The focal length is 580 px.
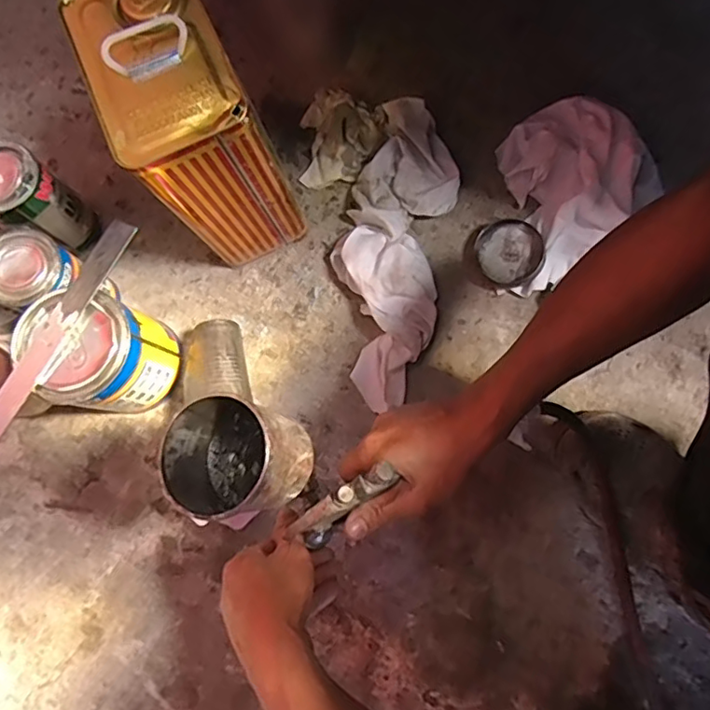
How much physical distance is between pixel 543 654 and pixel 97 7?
705mm

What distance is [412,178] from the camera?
64.0cm

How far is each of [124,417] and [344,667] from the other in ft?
1.131

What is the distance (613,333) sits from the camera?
0.385m

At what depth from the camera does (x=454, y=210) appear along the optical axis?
2.137 feet

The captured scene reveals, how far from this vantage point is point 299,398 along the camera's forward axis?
0.633 m

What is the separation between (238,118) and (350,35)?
0.348 metres

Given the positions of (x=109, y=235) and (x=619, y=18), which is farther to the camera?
(x=619, y=18)

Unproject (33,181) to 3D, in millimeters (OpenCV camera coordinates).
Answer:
(-310, -169, 562)

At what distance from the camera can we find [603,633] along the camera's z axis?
0.594 m

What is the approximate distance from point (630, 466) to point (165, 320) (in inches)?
20.27

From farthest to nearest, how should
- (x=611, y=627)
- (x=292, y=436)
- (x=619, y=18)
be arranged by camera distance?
1. (x=619, y=18)
2. (x=611, y=627)
3. (x=292, y=436)

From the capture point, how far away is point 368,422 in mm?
625

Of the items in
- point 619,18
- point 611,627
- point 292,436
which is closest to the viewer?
point 292,436

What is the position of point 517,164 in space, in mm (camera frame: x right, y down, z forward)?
(187, -219, 640)

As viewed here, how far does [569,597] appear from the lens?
23.68 inches

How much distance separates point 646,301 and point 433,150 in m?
0.357

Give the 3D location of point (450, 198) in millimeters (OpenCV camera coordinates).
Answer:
(108, -177, 634)

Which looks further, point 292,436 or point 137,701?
point 137,701

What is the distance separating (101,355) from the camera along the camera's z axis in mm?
523

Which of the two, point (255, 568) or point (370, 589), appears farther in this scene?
point (370, 589)

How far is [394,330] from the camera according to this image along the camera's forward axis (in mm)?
609

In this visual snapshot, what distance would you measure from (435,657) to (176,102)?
55.6 centimetres
